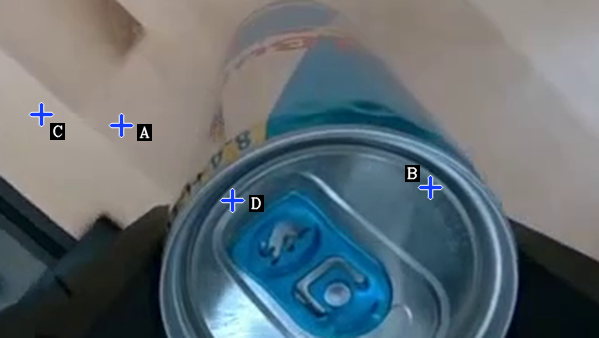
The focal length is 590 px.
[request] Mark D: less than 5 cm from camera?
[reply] no
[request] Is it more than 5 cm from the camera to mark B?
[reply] yes
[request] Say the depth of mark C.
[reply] around 23.7 cm
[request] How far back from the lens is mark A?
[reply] around 23.9 cm
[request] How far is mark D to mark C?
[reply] around 18.5 cm
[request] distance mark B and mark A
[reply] around 18.2 cm
